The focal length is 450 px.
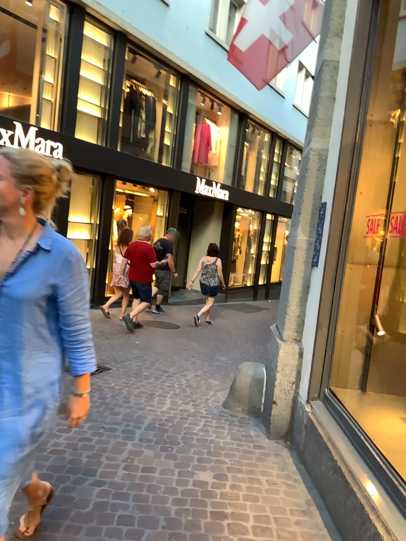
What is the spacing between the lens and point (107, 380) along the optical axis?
4.28 m

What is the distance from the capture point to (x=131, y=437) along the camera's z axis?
3045 millimetres

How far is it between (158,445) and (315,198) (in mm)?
1990

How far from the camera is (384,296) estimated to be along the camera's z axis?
292 centimetres

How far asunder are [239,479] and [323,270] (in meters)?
1.40

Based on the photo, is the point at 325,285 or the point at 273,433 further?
the point at 273,433

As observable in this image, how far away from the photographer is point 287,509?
2.36 m

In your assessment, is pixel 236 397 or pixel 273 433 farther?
pixel 236 397

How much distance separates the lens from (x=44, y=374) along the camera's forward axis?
150cm

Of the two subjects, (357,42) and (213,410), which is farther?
(213,410)

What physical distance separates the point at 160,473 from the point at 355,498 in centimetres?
111

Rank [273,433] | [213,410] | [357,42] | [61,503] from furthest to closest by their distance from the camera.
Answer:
[213,410] > [273,433] > [357,42] > [61,503]

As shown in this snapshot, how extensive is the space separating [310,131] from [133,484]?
2681mm

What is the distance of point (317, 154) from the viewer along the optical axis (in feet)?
10.6

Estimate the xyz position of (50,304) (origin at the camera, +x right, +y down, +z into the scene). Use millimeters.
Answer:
(-509, 134, 1512)

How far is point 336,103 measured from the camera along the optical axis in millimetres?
2945

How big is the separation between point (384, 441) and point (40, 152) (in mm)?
2036

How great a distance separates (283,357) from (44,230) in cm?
222

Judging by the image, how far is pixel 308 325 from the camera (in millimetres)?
3240

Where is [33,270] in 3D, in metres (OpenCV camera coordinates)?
(-0.55, 0.02, 1.46)

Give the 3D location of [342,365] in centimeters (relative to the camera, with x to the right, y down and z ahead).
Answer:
(94, 67, 300)

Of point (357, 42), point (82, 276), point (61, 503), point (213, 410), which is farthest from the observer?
point (213, 410)

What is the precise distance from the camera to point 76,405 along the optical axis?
1.67 m
